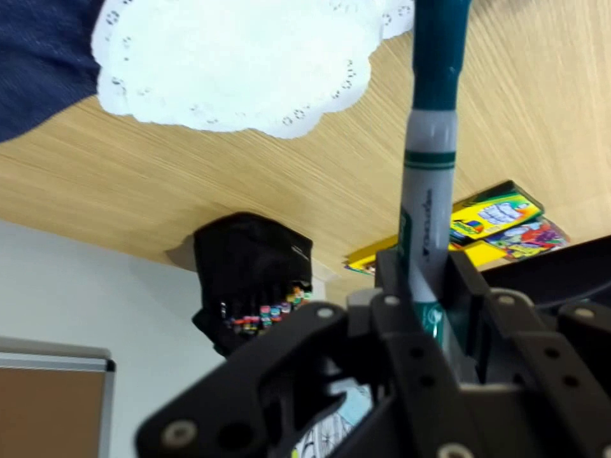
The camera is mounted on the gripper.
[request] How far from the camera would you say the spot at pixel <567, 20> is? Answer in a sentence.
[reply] From the viewpoint of this photo, the spot at pixel <567, 20> is 0.445m away.
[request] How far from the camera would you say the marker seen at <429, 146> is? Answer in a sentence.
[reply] From the viewpoint of this photo, the marker seen at <429, 146> is 0.148m away.
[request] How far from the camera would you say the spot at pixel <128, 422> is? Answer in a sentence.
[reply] From the viewpoint of this photo, the spot at pixel <128, 422> is 0.818m away.
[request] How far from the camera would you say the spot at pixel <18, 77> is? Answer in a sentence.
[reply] From the viewpoint of this photo, the spot at pixel <18, 77> is 0.452m away.
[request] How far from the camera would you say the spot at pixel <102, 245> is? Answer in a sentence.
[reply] From the viewpoint of this photo, the spot at pixel <102, 245> is 0.812m away.
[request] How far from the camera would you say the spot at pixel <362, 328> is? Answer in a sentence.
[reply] From the viewpoint of this photo, the spot at pixel <362, 328> is 0.122m away.
